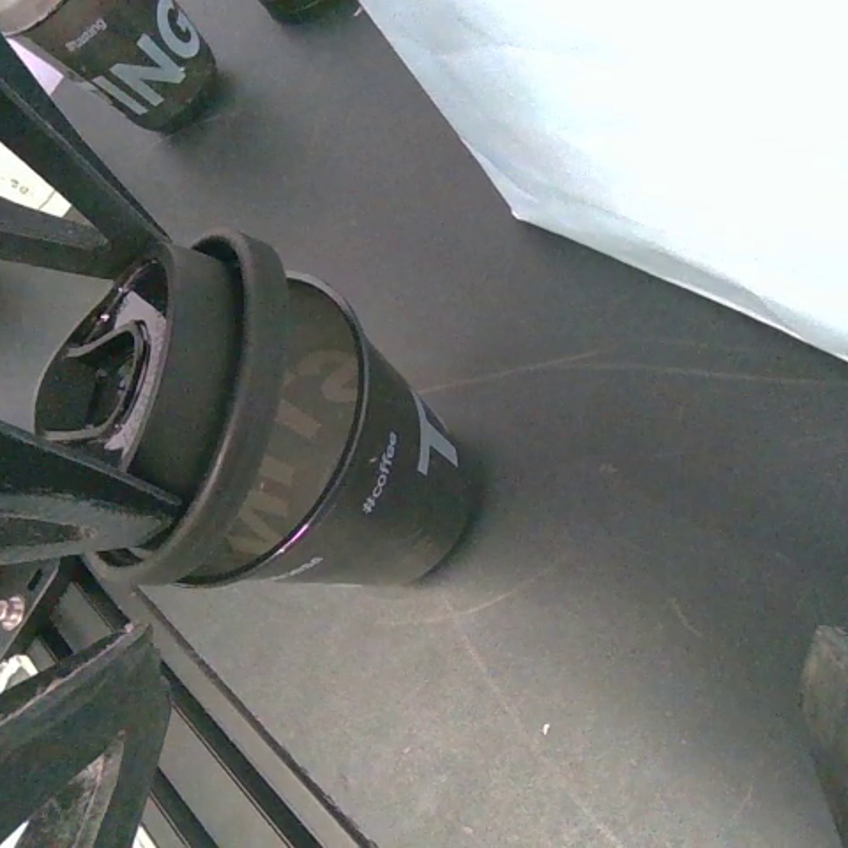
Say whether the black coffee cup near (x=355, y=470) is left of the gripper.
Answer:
yes
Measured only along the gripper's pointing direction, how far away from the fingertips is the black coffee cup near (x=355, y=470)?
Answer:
2.9in
